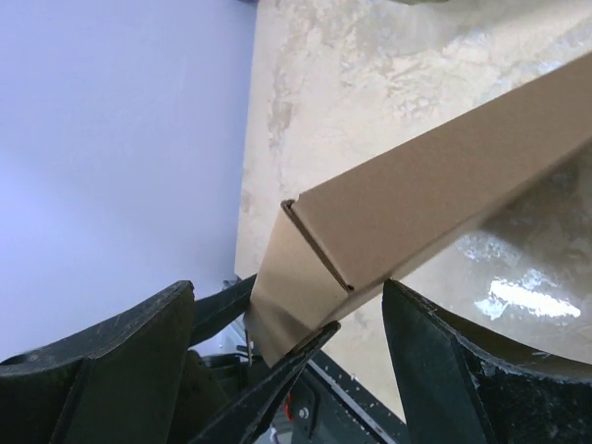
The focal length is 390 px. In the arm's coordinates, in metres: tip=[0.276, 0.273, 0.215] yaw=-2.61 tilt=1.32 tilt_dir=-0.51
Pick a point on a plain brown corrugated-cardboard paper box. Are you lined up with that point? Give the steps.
Plain brown corrugated-cardboard paper box: at (362, 229)
Going straight down, the gripper lands at: (573, 285)
Error right in the picture ≈ 0.049 m (as if seen from straight overhead; perspective puts the point's pixel left of the landing spot)
Error up in the picture ≈ 0.016 m
Picture right, in the arm's axes = (cos(yaw), sin(yaw)) = (cos(-2.61), sin(-2.61)) = (-0.862, -0.507)
Picture up, in the arm's axes = (-sin(yaw), cos(yaw)) = (0.507, -0.862)
Move = error right × picture right + error up × picture up = 0.049 × (-0.862, -0.507) + 0.016 × (0.507, -0.862) = (-0.034, -0.039) m
New position = tip + move = (0.276, 0.273) + (-0.034, -0.039) = (0.242, 0.234) m
Length of the move = √((-0.034)² + (-0.039)²) = 0.052 m
Lined up (within 0.02 m)? 0.052 ≥ 0.02, so no
